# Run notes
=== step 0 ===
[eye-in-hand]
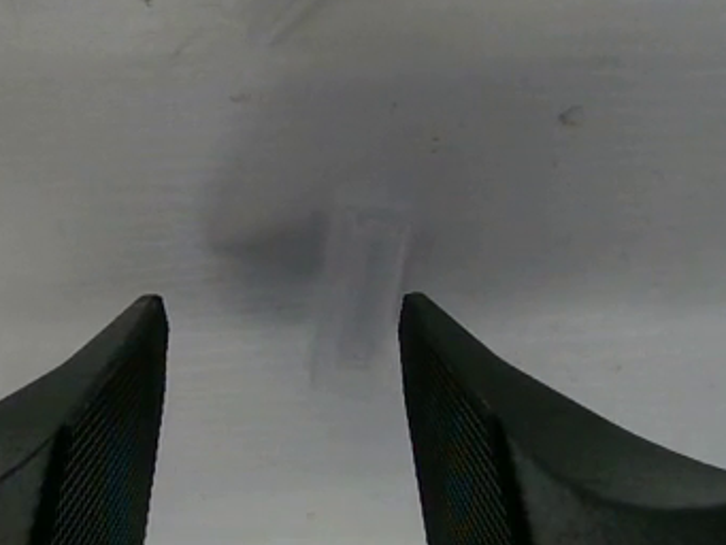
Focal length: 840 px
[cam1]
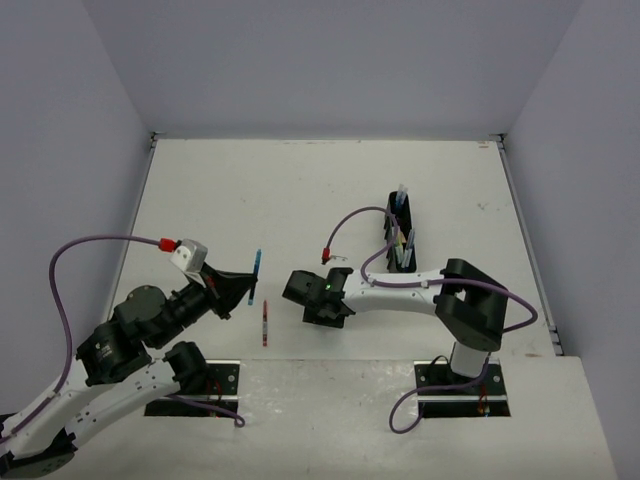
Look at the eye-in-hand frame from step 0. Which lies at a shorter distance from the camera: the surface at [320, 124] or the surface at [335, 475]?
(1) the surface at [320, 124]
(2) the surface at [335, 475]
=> (1) the surface at [320, 124]
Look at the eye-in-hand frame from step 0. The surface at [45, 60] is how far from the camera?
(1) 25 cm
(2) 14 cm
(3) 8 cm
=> (2) 14 cm
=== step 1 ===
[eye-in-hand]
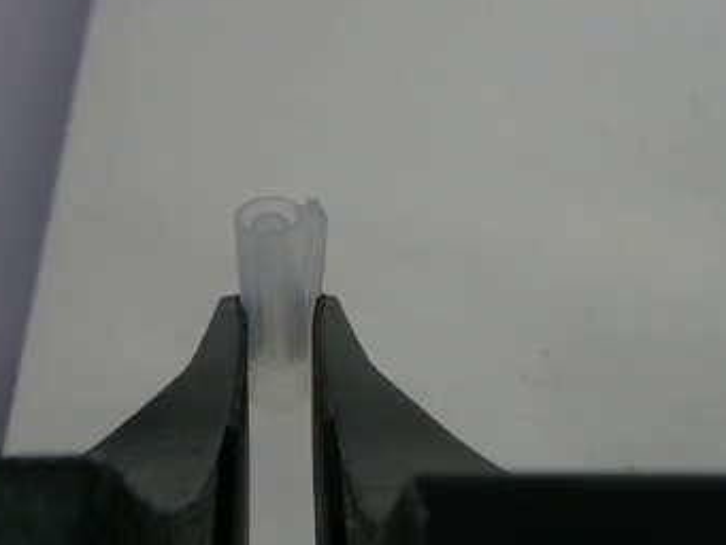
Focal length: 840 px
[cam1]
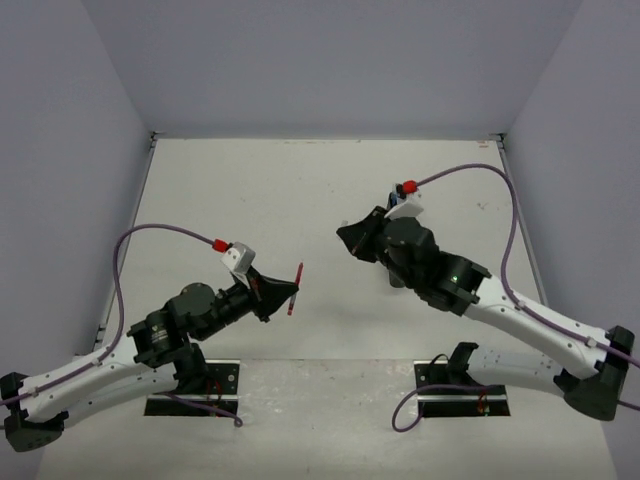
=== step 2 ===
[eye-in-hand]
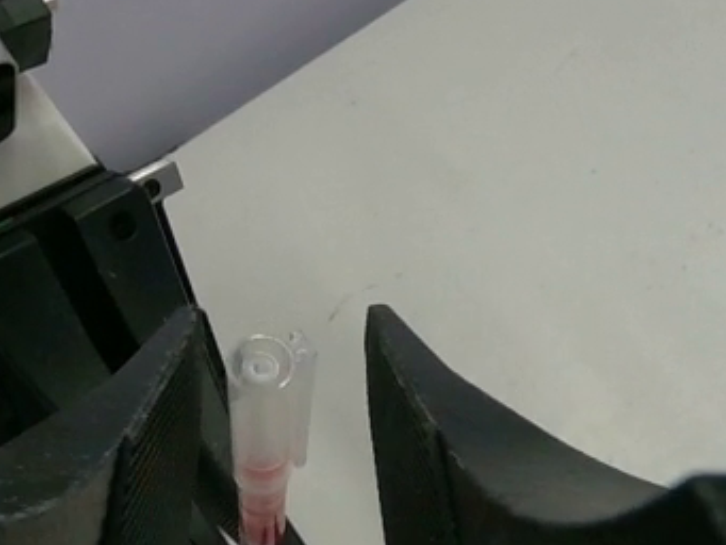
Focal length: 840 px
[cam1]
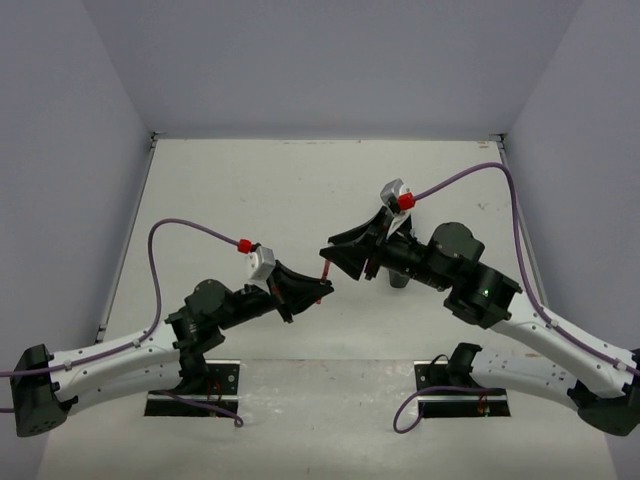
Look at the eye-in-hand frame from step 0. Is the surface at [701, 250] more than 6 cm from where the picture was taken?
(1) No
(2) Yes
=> (2) Yes
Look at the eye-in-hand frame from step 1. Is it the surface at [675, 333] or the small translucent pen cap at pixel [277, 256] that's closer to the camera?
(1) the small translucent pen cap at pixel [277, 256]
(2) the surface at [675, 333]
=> (1) the small translucent pen cap at pixel [277, 256]
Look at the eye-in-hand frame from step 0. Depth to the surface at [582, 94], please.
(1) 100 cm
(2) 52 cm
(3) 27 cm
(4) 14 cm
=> (4) 14 cm
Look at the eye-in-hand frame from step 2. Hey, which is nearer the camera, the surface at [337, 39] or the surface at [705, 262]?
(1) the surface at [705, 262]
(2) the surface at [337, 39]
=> (1) the surface at [705, 262]
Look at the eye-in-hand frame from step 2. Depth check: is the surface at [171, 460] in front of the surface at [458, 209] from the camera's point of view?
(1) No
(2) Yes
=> (2) Yes
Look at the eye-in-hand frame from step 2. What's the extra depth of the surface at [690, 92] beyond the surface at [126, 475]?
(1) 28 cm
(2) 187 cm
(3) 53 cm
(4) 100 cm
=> (3) 53 cm
